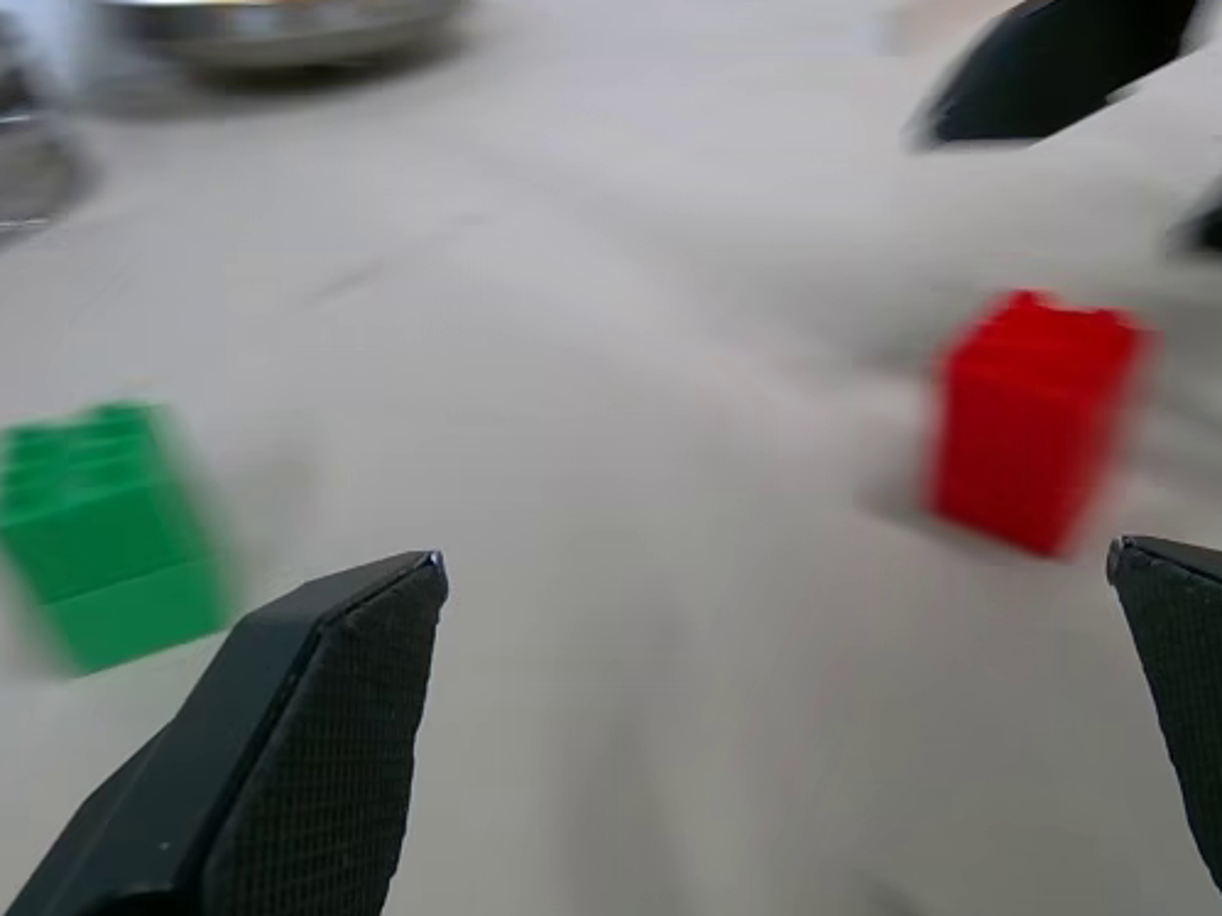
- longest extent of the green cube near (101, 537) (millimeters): 46
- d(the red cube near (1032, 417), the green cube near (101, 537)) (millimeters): 165
